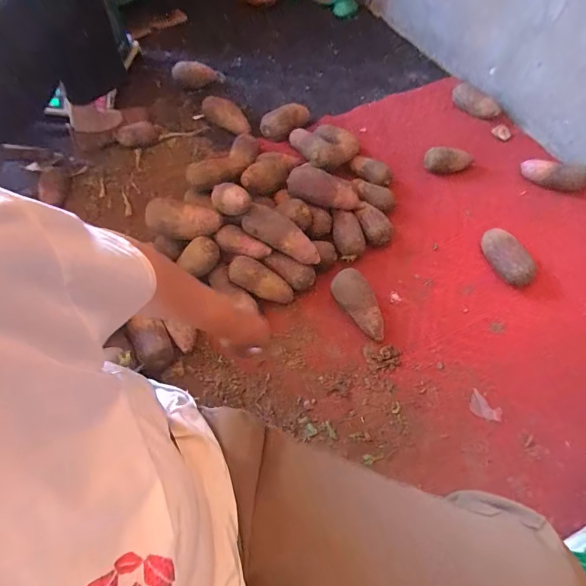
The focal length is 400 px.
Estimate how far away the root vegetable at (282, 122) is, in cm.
118.7
